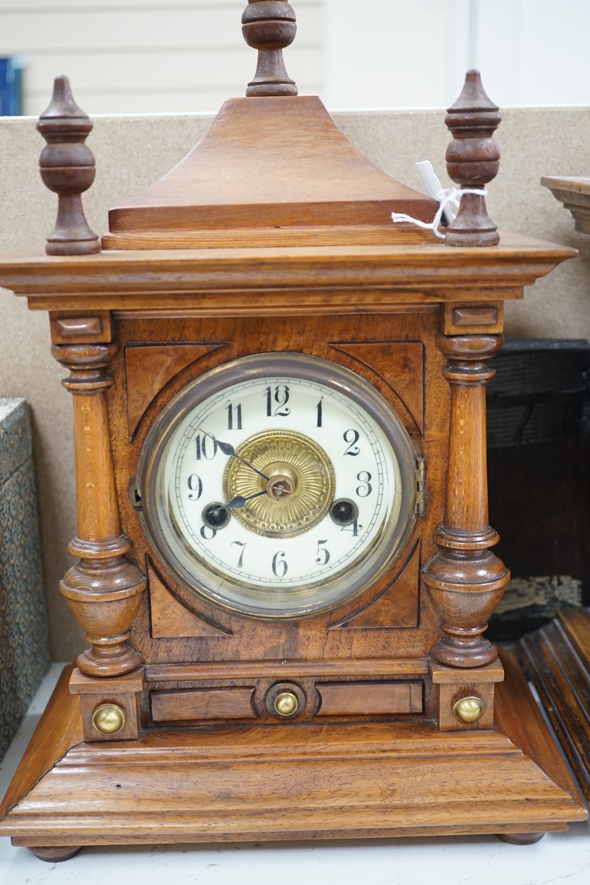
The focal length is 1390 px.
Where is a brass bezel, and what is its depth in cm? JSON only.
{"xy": [270, 594], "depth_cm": 67.0}
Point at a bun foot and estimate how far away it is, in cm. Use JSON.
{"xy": [55, 852], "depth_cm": 65.5}
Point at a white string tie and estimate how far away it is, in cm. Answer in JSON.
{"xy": [443, 204], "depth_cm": 63.9}
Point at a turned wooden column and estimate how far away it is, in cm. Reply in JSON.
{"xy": [465, 515], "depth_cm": 65.3}
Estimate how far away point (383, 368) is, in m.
0.650
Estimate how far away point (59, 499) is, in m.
0.844
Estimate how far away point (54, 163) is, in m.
0.612
